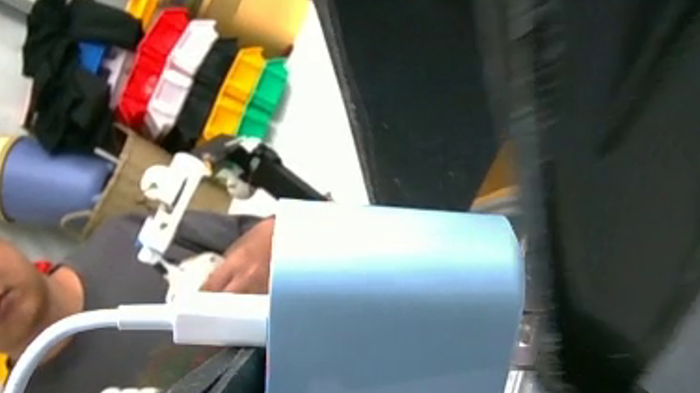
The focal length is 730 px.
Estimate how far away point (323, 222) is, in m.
0.123
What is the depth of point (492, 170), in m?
0.183
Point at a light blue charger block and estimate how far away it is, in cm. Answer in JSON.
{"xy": [397, 304], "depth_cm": 11.8}
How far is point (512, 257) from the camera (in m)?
0.124
